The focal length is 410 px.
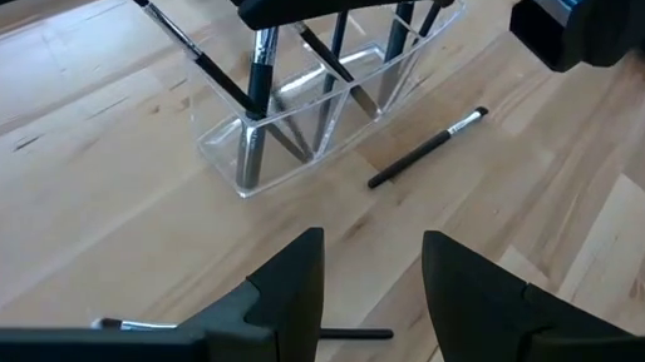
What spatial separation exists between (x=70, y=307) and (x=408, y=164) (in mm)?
218

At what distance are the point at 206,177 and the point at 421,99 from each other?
0.587 ft

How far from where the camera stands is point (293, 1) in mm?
151

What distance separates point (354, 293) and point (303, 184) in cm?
7.7

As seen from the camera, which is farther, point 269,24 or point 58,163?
point 58,163

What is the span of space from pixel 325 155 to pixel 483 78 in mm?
176

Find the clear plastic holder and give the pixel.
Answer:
[316,127]

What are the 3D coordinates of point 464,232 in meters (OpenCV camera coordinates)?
(0.099, 0.036, 0.276)

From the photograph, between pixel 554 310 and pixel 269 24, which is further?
pixel 269 24

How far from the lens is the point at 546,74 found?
14.87 inches

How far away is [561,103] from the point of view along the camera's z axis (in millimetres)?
363

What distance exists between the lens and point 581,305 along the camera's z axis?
268mm

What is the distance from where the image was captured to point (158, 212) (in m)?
0.240

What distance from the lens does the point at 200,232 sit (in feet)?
0.785

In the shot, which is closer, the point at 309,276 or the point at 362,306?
the point at 309,276

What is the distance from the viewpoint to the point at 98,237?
226 millimetres

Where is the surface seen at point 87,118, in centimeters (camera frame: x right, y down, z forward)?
(-14.5, -3.9, 25.8)

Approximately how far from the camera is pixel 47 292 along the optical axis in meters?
0.209
